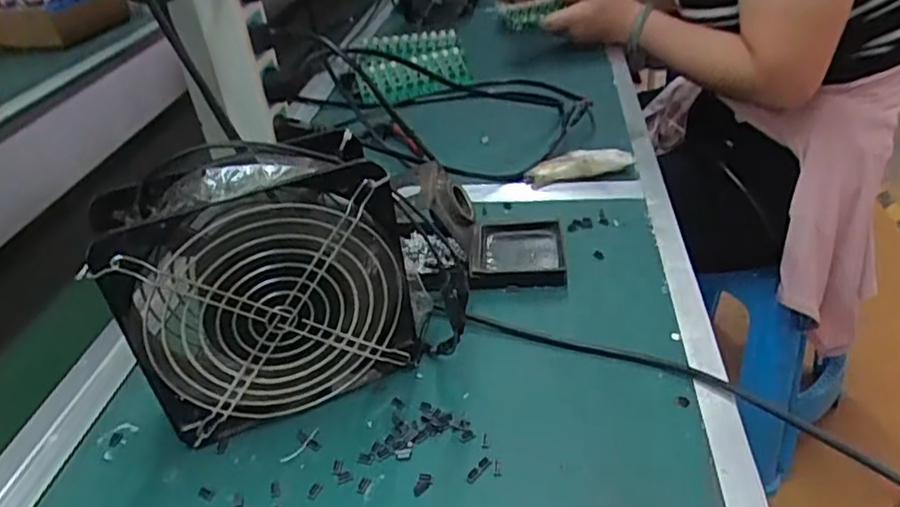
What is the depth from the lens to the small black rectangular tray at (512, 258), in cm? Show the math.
Edge pixels: (470, 254), (564, 254)
Real size parallel to the image plane: about 7.2 cm
Apparent size = 564 - 470 = 94 px
Focal length: about 640 px
Distance = focal length * real size / apparent size = 640 * 7.2 / 94 = 49.0 cm
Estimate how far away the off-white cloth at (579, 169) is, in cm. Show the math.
Edge pixels: (524, 178), (633, 156)
Real size parallel to the image plane: about 10.1 cm
Apparent size = sqrt((633 - 524)^2 + (178 - 156)^2) = 111 px
Distance = focal length * real size / apparent size = 640 * 10.1 / 111 = 58.2 cm
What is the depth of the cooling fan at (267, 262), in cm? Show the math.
Edge pixels: (105, 301), (388, 175)
Real size parallel to the image plane: about 17.9 cm
Apparent size = sqrt((388 - 105)^2 + (301 - 175)^2) = 310 px
Distance = focal length * real size / apparent size = 640 * 17.9 / 310 = 37.0 cm
